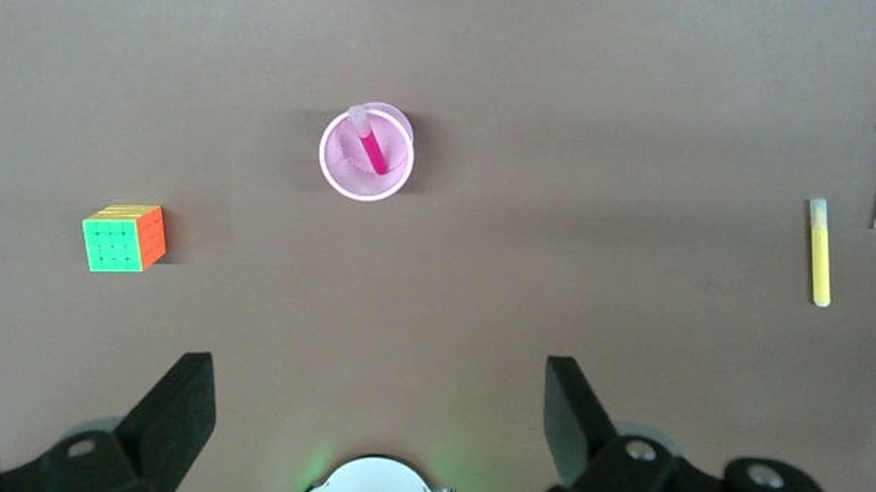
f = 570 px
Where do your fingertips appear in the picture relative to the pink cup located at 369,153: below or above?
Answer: below
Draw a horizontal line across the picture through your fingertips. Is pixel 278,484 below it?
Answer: yes
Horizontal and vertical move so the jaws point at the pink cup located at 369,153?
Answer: 1.4 inches to the left, 2.1 inches up
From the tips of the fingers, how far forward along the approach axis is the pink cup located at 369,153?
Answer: ~16.2 inches
